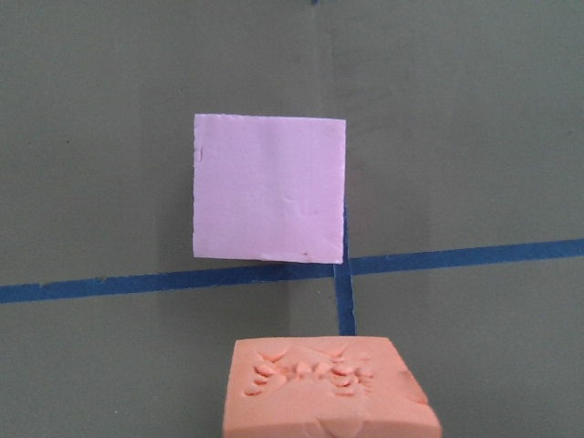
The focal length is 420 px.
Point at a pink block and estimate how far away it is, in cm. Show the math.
Location: (270, 172)
Edge pixels: (194, 187), (343, 190)
Apparent size = sqrt((343 - 194)^2 + (190 - 187)^2) = 149 px
True size: about 6.2 cm
Depth = focal length * true size / apparent size = 420 * 6.2 / 149 = 17.5 cm
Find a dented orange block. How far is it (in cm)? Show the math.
Location: (327, 387)
Edge pixels: (228, 387), (420, 387)
Apparent size = 420 - 228 = 192 px
True size: about 5.9 cm
Depth = focal length * true size / apparent size = 420 * 5.9 / 192 = 12.9 cm
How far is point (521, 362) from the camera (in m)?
0.240
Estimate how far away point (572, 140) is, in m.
0.235
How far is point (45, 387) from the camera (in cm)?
23.7
